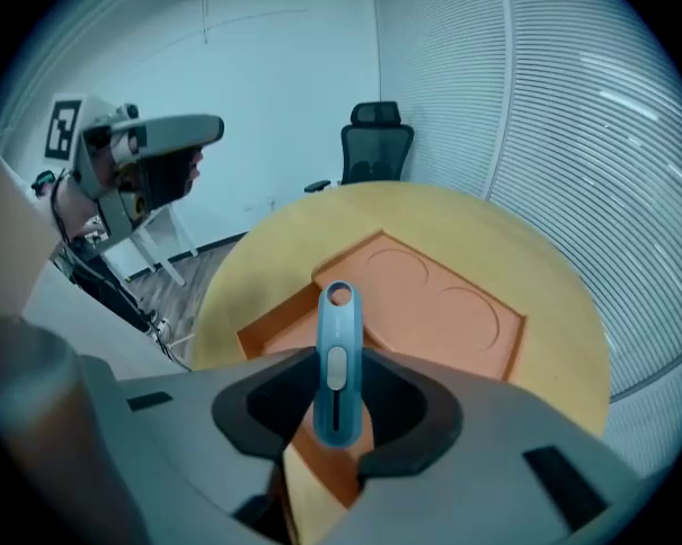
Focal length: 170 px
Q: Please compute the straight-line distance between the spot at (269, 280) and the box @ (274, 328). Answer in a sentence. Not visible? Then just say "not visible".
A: The spot at (269, 280) and the box @ (274, 328) are 13.0 cm apart.
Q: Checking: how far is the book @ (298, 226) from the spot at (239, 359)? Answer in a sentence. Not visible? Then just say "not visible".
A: not visible
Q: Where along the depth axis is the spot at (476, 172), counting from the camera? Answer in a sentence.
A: The camera sees the spot at (476, 172) at a depth of 65.7 cm.
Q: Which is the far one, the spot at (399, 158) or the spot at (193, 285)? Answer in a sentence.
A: Out of the spot at (399, 158) and the spot at (193, 285), the one further from the camera is the spot at (193, 285).
